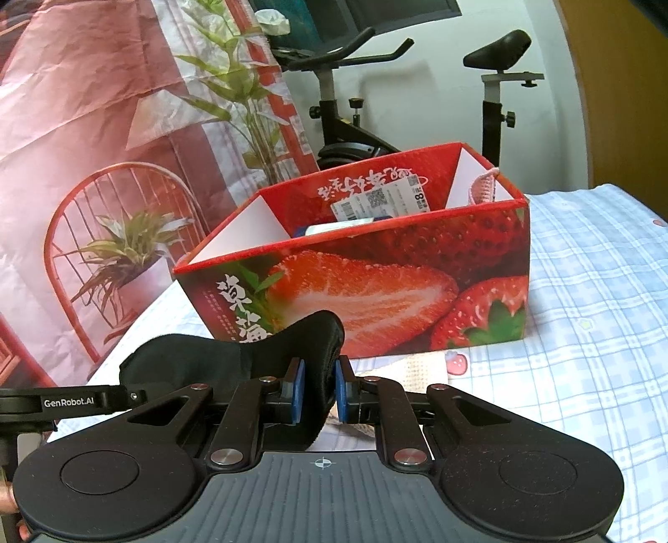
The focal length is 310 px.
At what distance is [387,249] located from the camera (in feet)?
0.69

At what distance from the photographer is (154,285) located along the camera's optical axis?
648 mm

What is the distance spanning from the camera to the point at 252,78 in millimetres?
792

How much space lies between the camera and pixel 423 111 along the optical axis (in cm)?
106.2

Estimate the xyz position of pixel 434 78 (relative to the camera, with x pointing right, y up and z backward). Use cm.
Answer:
(45.0, 83.7, -95.2)

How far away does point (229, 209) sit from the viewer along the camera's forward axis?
2.654 feet

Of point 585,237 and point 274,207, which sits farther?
point 274,207

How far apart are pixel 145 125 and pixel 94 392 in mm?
678

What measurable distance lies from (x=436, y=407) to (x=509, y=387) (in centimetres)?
16.9

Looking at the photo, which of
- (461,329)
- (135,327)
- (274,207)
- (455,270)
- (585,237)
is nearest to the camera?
(455,270)

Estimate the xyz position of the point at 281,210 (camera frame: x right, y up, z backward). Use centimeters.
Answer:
(-5.8, 12.2, -45.7)

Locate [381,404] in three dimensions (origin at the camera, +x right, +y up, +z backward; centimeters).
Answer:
(1.6, -3.0, -7.9)

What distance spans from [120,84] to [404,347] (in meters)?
0.79

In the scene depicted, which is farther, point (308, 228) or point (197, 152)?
point (197, 152)

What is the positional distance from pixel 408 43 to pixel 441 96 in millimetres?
254

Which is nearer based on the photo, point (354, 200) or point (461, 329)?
point (461, 329)

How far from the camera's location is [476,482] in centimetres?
4.5

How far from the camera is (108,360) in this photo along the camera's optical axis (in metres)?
0.45

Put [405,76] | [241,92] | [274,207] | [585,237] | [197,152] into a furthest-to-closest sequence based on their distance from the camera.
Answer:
1. [405,76]
2. [241,92]
3. [197,152]
4. [274,207]
5. [585,237]

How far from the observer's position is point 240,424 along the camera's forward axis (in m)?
0.07

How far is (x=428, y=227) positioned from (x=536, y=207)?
0.35m

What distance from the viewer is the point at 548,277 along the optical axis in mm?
269

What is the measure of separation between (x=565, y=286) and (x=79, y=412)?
0.42 m
